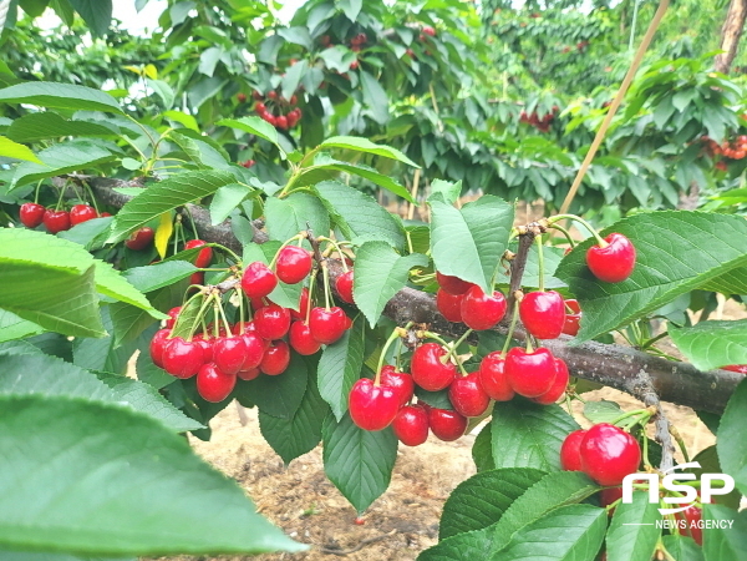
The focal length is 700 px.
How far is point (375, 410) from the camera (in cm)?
33.8
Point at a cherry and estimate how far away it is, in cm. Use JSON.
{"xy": [609, 454], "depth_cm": 28.2}
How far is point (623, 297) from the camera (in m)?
0.323
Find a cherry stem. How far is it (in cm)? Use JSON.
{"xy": [385, 349], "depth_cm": 34.7}
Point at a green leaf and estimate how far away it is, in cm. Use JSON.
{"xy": [166, 198], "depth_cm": 40.2}
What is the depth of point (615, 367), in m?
0.334
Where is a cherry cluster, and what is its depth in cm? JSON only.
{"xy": [57, 216], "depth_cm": 53.4}
